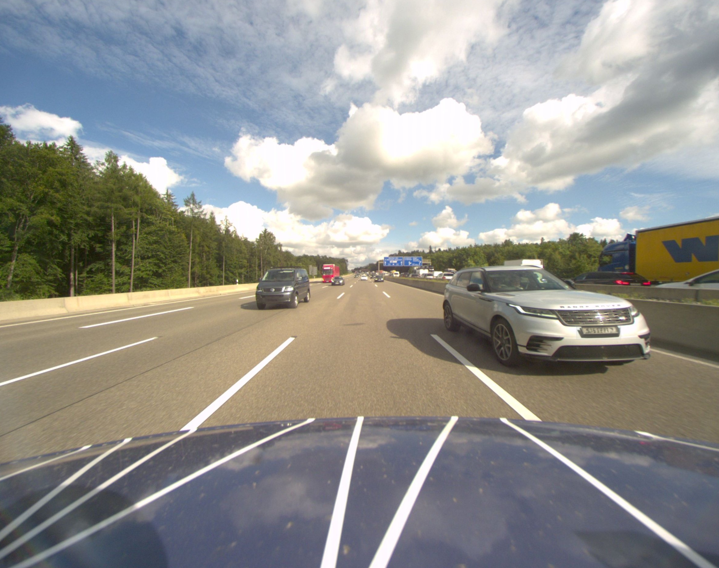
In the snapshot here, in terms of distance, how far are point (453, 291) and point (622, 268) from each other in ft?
56.6

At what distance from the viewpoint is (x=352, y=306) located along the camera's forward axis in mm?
14585

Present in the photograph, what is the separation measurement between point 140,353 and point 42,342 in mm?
4132

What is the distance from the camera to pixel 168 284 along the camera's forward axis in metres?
52.9

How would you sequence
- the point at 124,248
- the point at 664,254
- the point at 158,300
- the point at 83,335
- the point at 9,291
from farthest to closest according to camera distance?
1. the point at 124,248
2. the point at 9,291
3. the point at 158,300
4. the point at 664,254
5. the point at 83,335

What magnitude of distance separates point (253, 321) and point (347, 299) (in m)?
9.09

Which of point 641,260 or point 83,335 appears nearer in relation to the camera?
point 83,335

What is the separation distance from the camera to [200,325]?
397 inches

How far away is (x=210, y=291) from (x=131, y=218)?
125 feet

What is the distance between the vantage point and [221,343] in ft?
23.7

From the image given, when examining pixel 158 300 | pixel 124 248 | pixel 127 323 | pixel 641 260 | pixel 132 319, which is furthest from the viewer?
pixel 124 248

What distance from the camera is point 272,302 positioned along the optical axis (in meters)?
12.9

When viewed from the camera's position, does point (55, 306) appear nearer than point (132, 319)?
No

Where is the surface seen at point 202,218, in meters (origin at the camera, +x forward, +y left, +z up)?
(68.61, 38.61, 16.06)

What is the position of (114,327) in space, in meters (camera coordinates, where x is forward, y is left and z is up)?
(10.20, 8.88, -1.56)

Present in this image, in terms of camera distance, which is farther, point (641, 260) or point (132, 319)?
point (641, 260)

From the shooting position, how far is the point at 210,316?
40.6 ft

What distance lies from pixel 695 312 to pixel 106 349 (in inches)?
505

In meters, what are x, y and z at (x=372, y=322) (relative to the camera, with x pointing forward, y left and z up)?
(9.63, -0.47, -1.33)

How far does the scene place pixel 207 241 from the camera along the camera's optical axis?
229 ft

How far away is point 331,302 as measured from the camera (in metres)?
17.1

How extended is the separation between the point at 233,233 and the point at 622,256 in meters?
79.9

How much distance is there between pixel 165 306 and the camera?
17777mm
